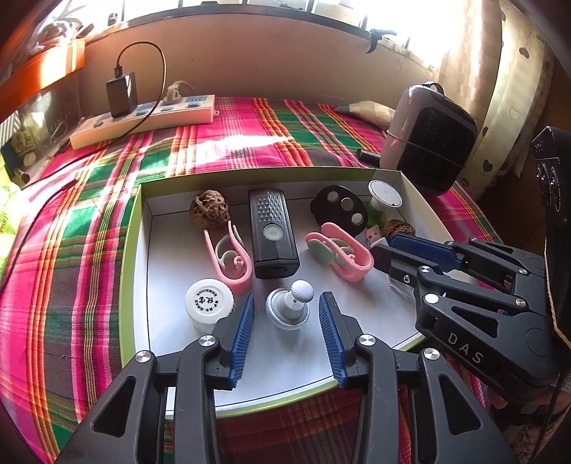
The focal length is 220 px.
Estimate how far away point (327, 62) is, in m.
0.376
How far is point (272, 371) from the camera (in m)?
0.108
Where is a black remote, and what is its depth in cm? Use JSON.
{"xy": [276, 260], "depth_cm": 12.8}
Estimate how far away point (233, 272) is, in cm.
12.8
